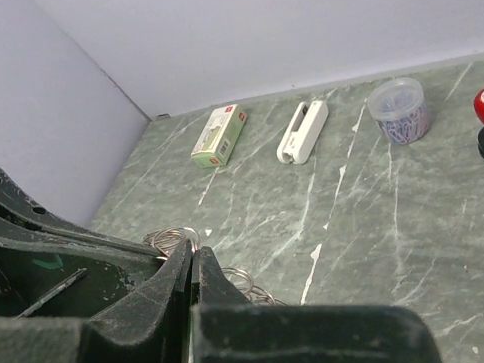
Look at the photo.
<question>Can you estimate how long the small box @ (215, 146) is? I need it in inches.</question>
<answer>around 4.6in</answer>
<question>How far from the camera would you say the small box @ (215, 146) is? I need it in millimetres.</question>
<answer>around 633mm</answer>
